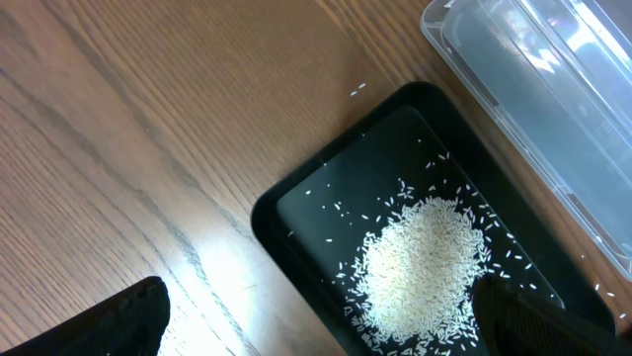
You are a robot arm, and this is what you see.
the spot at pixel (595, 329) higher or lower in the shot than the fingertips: lower
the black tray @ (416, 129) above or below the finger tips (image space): above
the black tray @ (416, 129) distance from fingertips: 0.228 m
